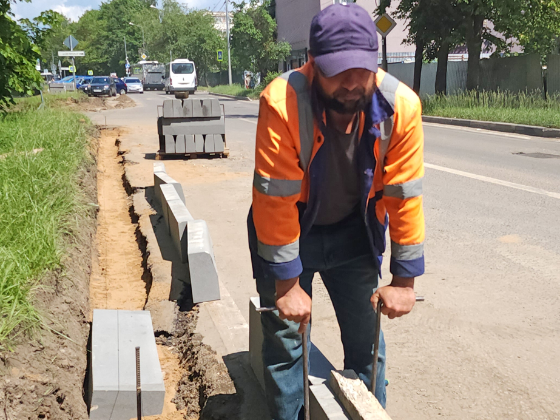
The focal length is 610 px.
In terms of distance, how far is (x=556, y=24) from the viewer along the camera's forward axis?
17189 millimetres

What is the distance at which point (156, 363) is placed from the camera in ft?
11.3

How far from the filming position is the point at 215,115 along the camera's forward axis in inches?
462

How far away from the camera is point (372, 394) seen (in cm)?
236

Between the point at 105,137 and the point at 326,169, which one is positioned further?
the point at 105,137

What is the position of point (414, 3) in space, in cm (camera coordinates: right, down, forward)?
(461, -705, 2084)

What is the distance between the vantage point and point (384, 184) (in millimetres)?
2211

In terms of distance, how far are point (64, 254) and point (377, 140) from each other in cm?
305

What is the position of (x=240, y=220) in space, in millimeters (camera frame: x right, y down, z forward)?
(-464, 118, 7154)

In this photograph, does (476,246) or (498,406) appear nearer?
(498,406)

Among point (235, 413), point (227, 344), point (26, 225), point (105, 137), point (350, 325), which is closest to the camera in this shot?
point (350, 325)

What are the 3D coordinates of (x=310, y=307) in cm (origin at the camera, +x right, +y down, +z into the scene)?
(11, 36, 228)

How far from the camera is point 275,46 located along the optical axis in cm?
4035

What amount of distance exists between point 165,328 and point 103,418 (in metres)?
1.22

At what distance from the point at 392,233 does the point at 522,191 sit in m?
6.16

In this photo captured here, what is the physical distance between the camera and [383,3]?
20.9 metres

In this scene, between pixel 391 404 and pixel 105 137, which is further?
pixel 105 137

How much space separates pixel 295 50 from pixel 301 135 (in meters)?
44.7

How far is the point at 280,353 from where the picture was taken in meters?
2.49

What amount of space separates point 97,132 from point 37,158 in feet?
29.1

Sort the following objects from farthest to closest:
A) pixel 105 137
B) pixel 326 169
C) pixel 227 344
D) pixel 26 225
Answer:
pixel 105 137 > pixel 26 225 > pixel 227 344 > pixel 326 169

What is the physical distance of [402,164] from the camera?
2.17 m

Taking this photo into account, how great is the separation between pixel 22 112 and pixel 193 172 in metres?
7.63
